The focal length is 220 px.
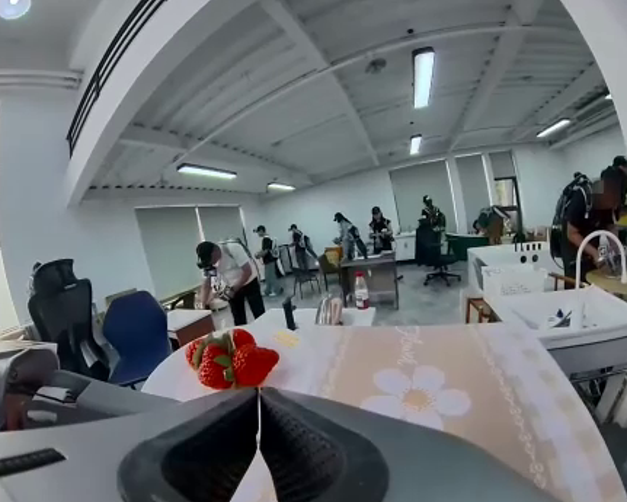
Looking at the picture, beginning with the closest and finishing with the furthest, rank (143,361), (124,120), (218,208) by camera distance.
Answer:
(143,361)
(124,120)
(218,208)

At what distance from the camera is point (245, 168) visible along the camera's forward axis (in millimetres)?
3774

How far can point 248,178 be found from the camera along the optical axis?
14.864 ft

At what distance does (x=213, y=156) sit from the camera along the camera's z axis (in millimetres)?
2968

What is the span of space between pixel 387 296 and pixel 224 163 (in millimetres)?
3327

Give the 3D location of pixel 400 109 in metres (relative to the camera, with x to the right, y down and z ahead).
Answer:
(1.441, -2.213, 3.250)

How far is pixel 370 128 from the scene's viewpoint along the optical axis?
3816mm

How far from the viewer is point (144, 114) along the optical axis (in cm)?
173.1

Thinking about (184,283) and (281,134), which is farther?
(184,283)

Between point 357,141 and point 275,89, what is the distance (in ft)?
7.78

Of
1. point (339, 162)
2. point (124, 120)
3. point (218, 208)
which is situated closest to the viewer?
point (124, 120)

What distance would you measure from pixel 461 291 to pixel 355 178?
11.368 ft

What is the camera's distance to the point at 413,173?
536.4 cm

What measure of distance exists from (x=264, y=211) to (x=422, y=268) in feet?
13.00

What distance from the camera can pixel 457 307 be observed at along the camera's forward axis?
2751 millimetres

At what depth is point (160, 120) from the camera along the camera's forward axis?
1.94 metres

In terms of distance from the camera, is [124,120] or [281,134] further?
[281,134]

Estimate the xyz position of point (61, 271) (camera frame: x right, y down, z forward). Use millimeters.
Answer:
(-1360, 63, 711)

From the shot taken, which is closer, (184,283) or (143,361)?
(143,361)

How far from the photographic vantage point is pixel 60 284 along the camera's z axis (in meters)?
0.68

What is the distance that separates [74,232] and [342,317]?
406.3 centimetres

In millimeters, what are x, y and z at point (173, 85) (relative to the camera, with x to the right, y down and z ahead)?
(-1194, -1631, 1571)

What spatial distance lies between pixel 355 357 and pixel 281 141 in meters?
3.81
